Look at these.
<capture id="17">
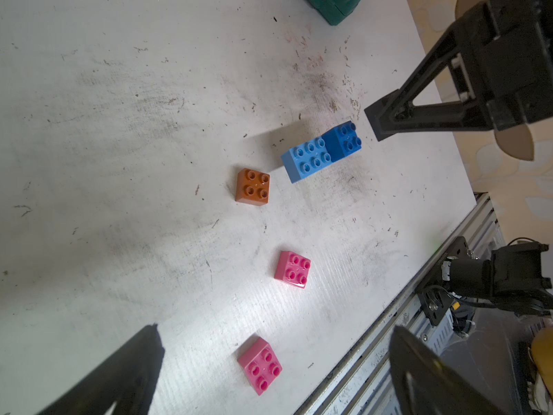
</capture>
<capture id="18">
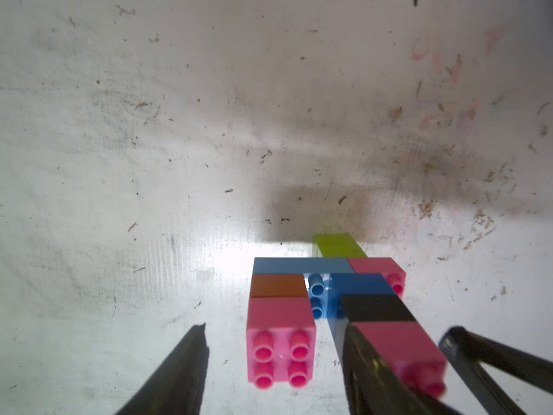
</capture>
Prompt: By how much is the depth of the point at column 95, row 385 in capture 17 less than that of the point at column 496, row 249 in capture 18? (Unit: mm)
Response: 141 millimeters.

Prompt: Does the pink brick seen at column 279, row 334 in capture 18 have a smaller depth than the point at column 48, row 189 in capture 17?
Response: Yes.

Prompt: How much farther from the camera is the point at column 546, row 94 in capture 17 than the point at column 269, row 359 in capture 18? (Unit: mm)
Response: 31 millimeters.

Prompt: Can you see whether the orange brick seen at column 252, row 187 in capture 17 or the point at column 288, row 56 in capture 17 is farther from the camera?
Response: The point at column 288, row 56 in capture 17.

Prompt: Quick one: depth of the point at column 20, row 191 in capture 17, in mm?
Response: 171 millimeters.

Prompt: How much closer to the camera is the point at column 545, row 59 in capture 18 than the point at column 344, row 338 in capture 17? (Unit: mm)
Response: 141 millimeters.

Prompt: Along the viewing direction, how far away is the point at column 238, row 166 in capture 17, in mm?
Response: 263 millimeters.

